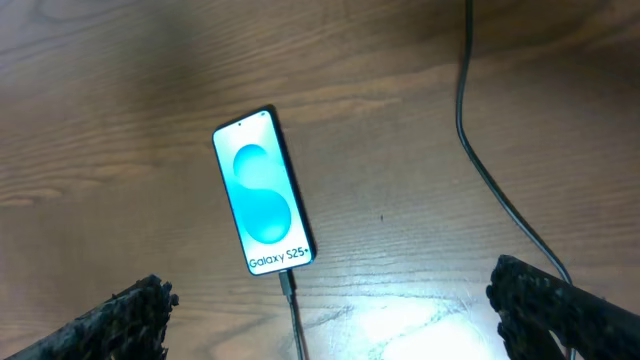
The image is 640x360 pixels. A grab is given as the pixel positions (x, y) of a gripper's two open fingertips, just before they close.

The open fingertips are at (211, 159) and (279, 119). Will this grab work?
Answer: No

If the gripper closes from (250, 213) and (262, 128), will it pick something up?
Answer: No

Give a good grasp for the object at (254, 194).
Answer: [[230, 221], [306, 197]]

